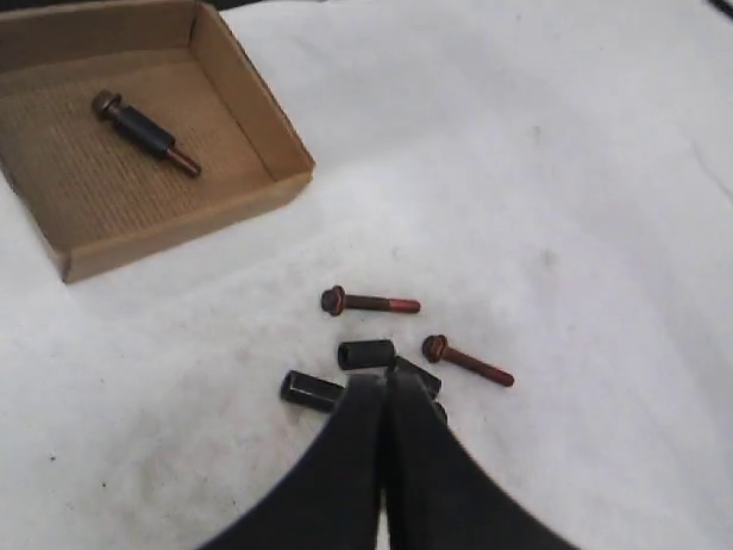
depth of point column 580, row 513
(a) 78.5 cm
(b) 40.7 cm
b
What depth would a depth sensor at the camera report for point column 99, row 397?
(a) 3.2 cm
(b) 30.7 cm
(c) 6.8 cm
(d) 14.4 cm
b
Can you tell me which is farther away, point column 343, row 541 or point column 155, row 194?
(a) point column 343, row 541
(b) point column 155, row 194
b
How far from the camera would you say point column 409, row 238 is?
(a) 80.0 cm
(b) 144.2 cm
(c) 44.3 cm
(d) 24.6 cm
c
